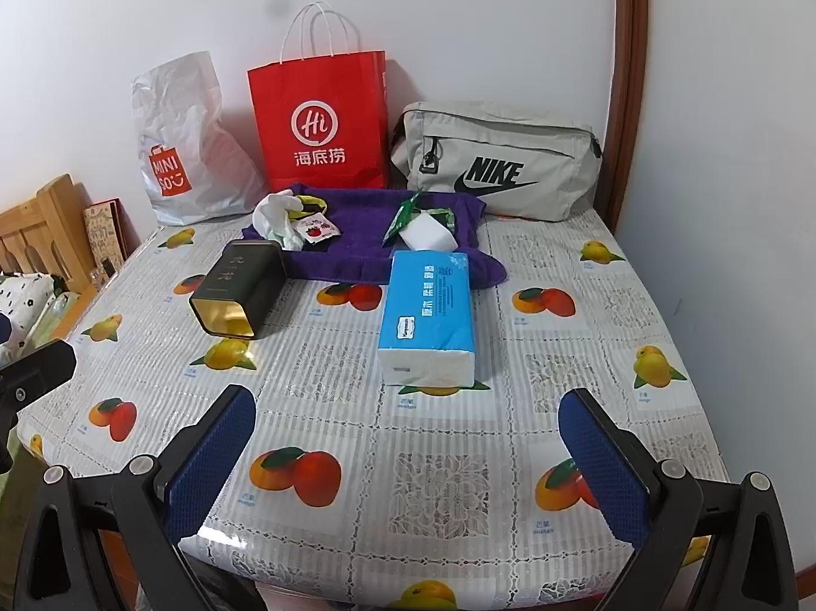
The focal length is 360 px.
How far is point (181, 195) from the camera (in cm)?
56.7
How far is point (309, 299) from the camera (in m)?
0.455
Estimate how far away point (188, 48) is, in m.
0.556
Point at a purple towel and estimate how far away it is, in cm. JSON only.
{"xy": [362, 213], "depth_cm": 61.8}
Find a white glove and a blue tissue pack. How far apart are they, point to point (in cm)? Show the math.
White glove: pixel (270, 215), depth ~ 50.1 cm
Blue tissue pack: pixel (428, 341), depth ~ 32.0 cm
Gap in the image plane ~ 26.7 cm
Depth gap = 50.1 - 32.0 = 18.1 cm
Total distance = sqrt(gap in the image plane**2 + depth gap**2) = sqrt(26.7**2 + 18.1**2) = 32.3 cm
